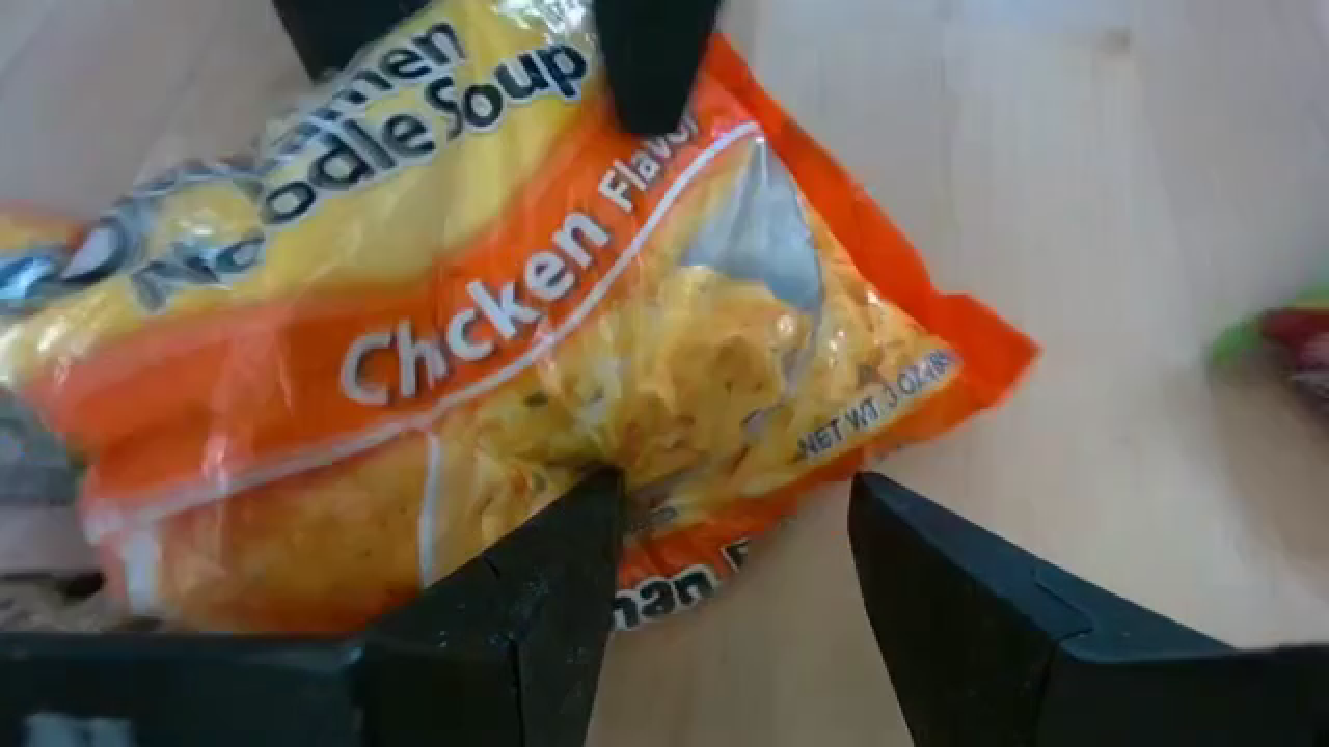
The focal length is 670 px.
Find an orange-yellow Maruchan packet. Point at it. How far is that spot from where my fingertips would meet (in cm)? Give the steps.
Where the fingertips would meet: at (732, 497), depth ≈ 11.0 cm
Orange-yellow Maruchan packet: at (441, 308), depth ≈ 9.2 cm
Forward = object depth - fingertip depth = 9.2 - 11.0 = -1.8 cm
Right of the fingertips ≈ -4.1 cm
Down from the fingertips ≈ -2.9 cm
Straight-line distance = √(forward² + right² + down²) = √((-1.8)² + (-4.1)² + (-2.9)²) = 5.3 cm
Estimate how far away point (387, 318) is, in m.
0.090
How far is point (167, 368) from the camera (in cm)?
8.4
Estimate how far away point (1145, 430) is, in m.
0.124
